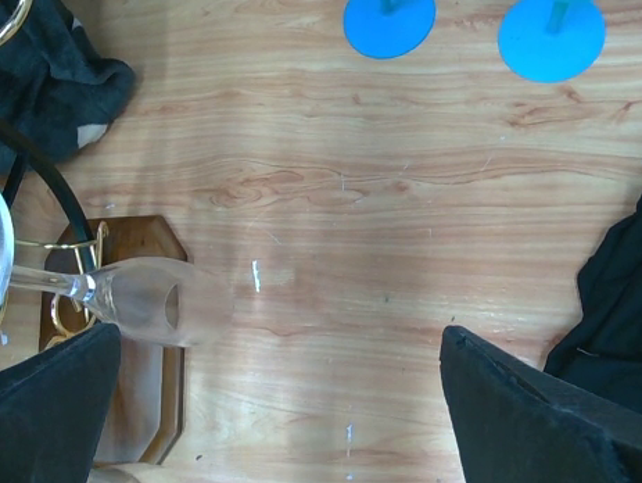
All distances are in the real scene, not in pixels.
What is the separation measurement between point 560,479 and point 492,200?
1.138 ft

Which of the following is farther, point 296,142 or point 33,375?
point 296,142

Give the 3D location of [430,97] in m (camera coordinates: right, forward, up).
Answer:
(0.086, 0.436, 0.113)

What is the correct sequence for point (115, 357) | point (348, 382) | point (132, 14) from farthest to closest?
1. point (132, 14)
2. point (348, 382)
3. point (115, 357)

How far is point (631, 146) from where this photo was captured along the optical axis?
0.40 meters

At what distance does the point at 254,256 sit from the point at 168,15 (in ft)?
0.81

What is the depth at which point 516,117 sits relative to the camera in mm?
418

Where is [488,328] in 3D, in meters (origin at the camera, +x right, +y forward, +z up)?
(0.122, 0.394, -0.063)

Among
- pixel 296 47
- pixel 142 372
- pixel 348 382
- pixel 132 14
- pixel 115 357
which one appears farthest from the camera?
pixel 132 14

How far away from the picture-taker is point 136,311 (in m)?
0.28

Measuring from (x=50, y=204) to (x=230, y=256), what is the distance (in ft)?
0.63

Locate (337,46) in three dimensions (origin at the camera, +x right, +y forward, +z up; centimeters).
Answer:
(1.4, 46.2, 16.3)

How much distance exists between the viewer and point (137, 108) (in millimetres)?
497

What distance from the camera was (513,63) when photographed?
1.392 ft

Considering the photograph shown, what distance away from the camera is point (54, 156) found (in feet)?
1.53

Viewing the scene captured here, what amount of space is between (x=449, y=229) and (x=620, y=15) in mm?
202

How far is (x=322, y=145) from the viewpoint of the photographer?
0.45 m

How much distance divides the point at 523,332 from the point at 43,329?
0.40 m

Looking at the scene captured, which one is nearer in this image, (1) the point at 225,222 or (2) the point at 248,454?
(2) the point at 248,454

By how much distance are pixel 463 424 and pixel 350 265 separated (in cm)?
29.7

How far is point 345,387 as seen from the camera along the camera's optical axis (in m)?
0.41

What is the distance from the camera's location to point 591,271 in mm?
376
